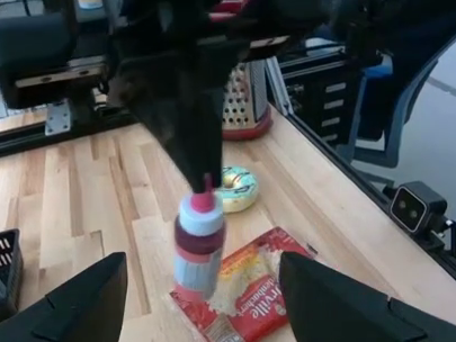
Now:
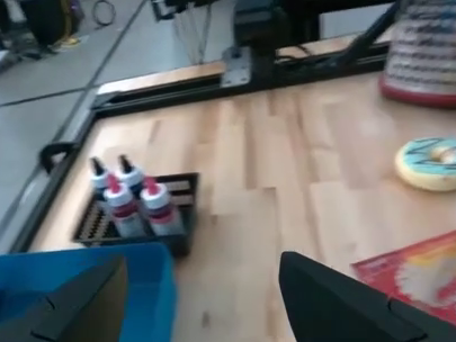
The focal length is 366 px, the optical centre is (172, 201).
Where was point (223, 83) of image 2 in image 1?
[46, 132]
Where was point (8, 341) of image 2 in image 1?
on the gripper
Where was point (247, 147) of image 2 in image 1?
[72, 194]
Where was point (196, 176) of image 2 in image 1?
[14, 233]
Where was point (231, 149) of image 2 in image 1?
[57, 197]
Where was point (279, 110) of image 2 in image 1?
[101, 154]
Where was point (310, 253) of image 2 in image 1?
[135, 289]
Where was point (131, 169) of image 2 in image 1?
out of view
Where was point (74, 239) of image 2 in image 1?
out of view
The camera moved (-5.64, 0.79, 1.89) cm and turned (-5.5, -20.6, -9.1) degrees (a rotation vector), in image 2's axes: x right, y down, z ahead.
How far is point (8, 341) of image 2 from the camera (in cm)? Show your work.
Same point in image 1: it moves with the camera, so can't triangulate
Estimated depth ~ 5.7 cm
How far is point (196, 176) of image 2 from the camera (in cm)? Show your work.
Same point in image 1: (14, 233)
Lens distortion: small
With the camera's turn undone = (14, 233) rotated by (5.5, 20.6, 9.1) degrees = (154, 183)
Disparity in x = 154 - 196 = -42 px
Pixels from centre = 154 - 172 = -18 px
Depth = (focal length * move right - pixels from centre * move ahead) / disparity = (366 * (-5.64) - (-18) * 1.89) / (-42) = (-2064.24 - (-34.02)) / (-42) = -2030.22 / (-42) = 48.3 cm
